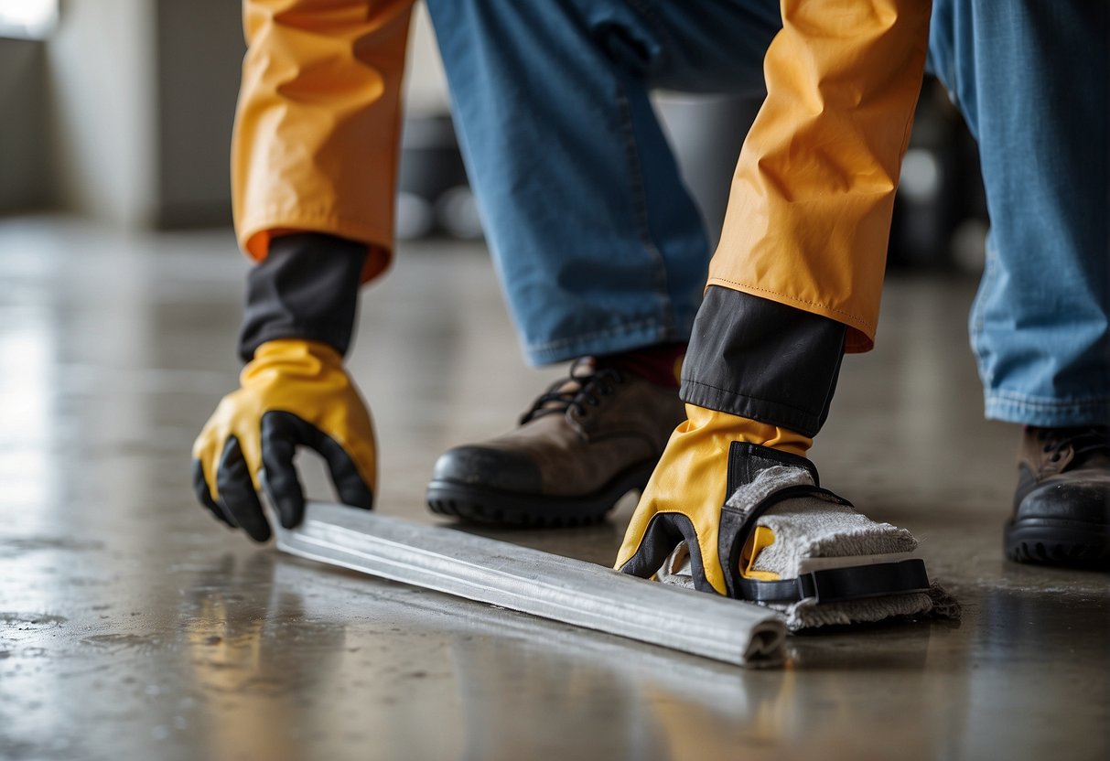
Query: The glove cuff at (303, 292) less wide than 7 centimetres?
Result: No.
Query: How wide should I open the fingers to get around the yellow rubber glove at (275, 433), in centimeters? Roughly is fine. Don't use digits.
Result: Fourteen centimetres.
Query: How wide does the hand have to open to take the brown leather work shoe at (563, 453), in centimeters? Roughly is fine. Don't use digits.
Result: Eleven centimetres.
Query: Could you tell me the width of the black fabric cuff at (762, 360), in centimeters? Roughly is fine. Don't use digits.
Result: Ten centimetres.
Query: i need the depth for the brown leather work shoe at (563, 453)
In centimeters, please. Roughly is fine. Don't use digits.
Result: One hundred seventy-four centimetres.
